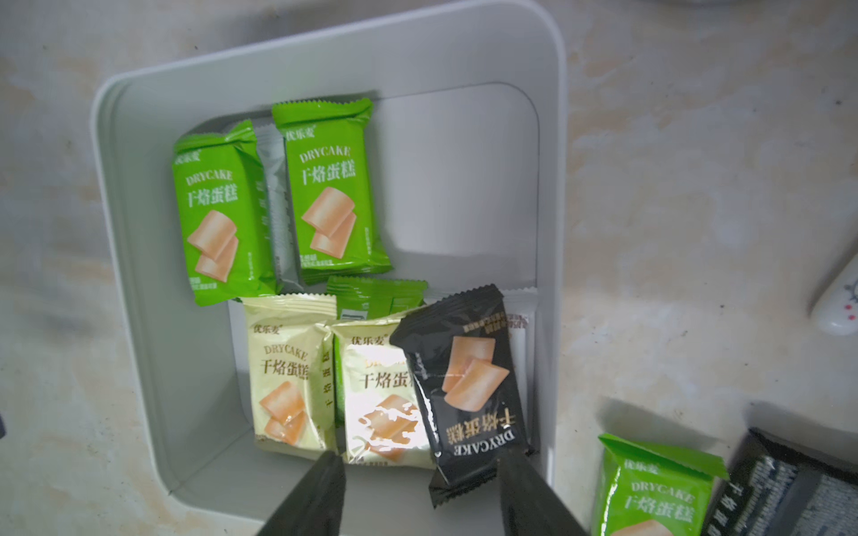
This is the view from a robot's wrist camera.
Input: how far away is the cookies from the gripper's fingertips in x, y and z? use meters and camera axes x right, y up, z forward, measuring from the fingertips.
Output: (-0.048, 0.092, 0.049)
